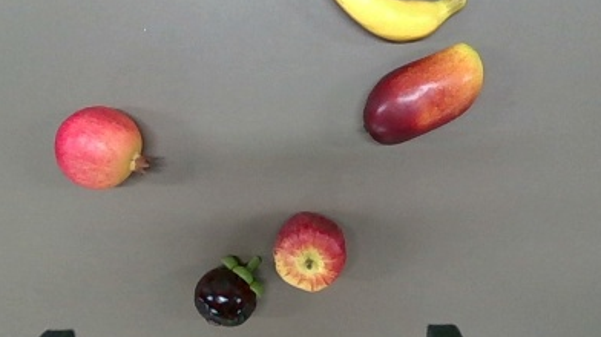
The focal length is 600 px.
- is the apple at (311, 253) over 29 millimetres wide
(Y/N)
- Y.
- Estimate the camera's range to the apple at (311, 253). A rough figure will do. Reply in plain English.
- About 545 millimetres from the camera.
